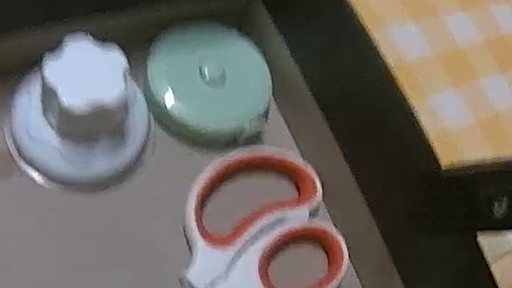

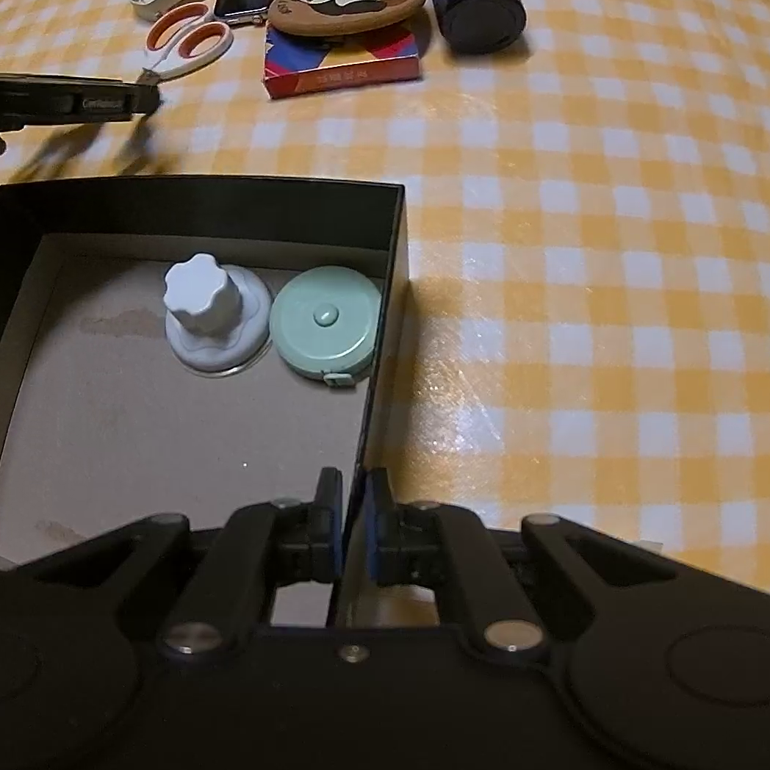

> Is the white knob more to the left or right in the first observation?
left
